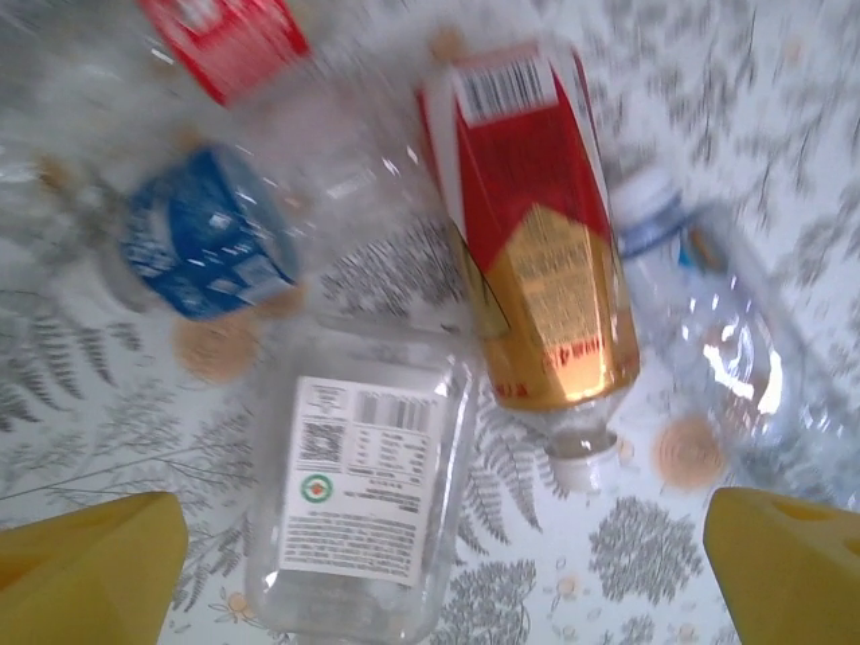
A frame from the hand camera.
Q1. The blue-labelled bottle seen at (202, 242): how wide?
A1. 2.5 in

Q2. how long the blue-labelled bottle seen at (202, 242) in real life
A2. 7.2 in

Q3. distance camera the white label
A3. 8.6 in

Q4. Please give distance of the white label seen at (363, 504) from the red-and-gold bottle seen at (538, 255).
A4. 4.9 in

